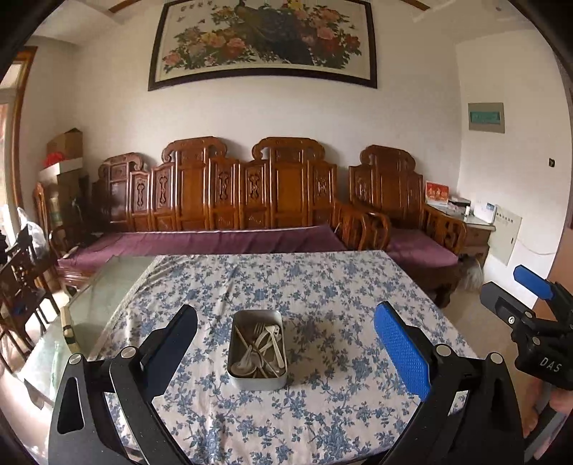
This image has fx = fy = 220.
closer one (the metal tin @ <257, 383>, the fork @ <259, 331>): the metal tin
the spot at pixel <128, 121> depth estimate: 49.7 inches
the spot at pixel <419, 255> camera distance: 44.7 inches
the spot at pixel <404, 157> camera distance: 60.5 inches
farther item, the spot at pixel <180, 232> vs the spot at pixel <254, 303>: the spot at pixel <180, 232>
